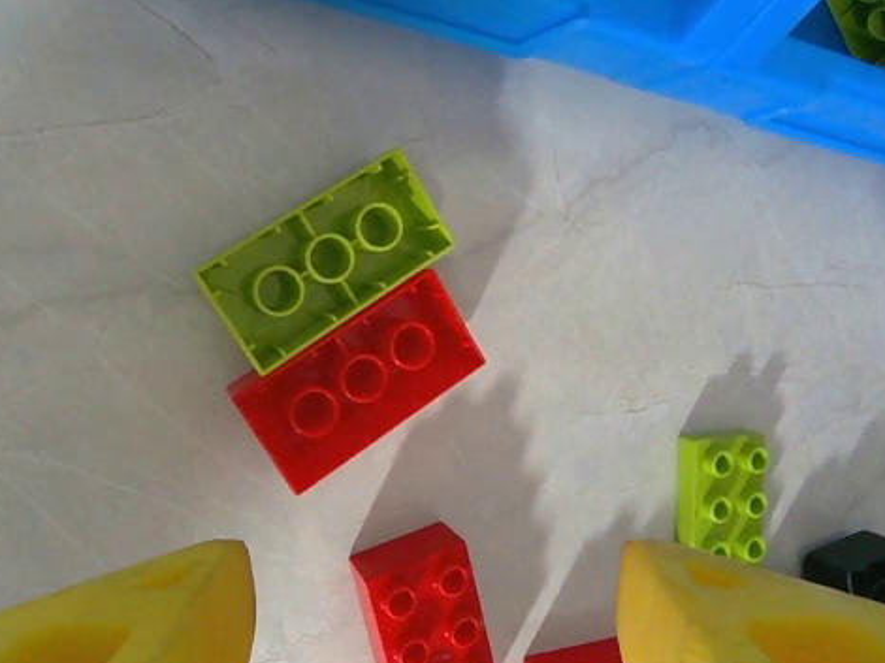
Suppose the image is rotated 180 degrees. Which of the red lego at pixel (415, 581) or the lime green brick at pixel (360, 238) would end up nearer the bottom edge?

The lime green brick

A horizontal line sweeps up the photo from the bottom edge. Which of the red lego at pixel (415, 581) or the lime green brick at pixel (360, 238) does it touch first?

The red lego

